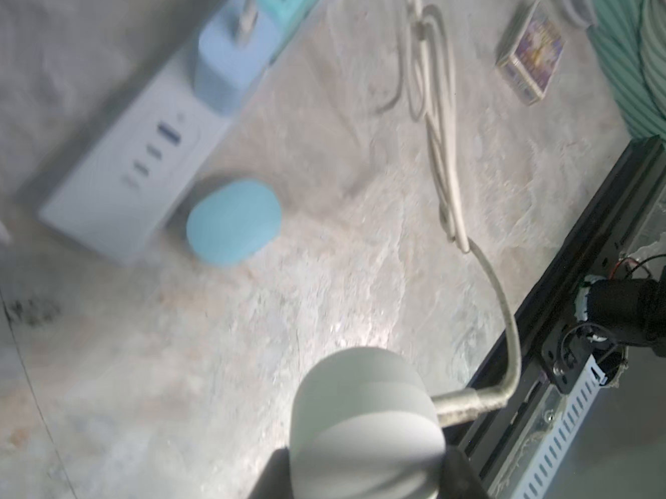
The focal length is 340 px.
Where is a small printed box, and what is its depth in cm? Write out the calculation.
Location: (534, 41)
Edges: (516, 90), (546, 15)
Size in the image = √((546 − 516)² + (90 − 15)²) = 81 px
True size ≈ 8.9 cm
Depth = focal length × true size ÷ size in the image = 340 × 8.9 ÷ 81 = 37.4 cm
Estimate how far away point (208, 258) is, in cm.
20.1
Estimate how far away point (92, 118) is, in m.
0.20
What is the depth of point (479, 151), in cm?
33.8
